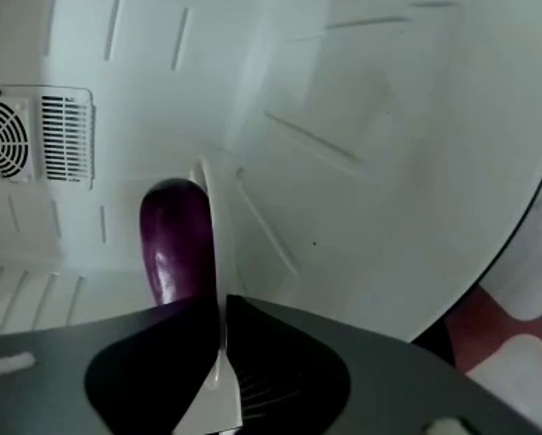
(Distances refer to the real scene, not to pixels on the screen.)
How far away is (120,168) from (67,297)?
17.9 cm

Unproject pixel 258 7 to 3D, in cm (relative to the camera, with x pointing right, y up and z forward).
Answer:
(-0.1, 18.2, 13.5)

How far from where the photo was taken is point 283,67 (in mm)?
138

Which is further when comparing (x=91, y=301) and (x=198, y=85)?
(x=91, y=301)

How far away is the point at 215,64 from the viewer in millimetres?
154

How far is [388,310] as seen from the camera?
0.086 metres

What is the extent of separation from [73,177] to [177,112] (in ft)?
0.432

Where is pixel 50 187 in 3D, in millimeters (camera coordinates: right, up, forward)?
(-230, 27, 146)

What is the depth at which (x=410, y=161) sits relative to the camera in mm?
76

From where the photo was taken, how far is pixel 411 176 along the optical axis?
0.250 ft

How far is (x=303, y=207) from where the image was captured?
12.9cm

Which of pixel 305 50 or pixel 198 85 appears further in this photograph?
pixel 198 85

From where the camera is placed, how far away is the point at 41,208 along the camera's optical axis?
15.1 centimetres

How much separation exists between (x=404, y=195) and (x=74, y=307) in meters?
0.318

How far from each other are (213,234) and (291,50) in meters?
0.138

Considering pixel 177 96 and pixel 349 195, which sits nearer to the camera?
pixel 349 195

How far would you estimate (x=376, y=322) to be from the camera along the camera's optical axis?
0.296 feet
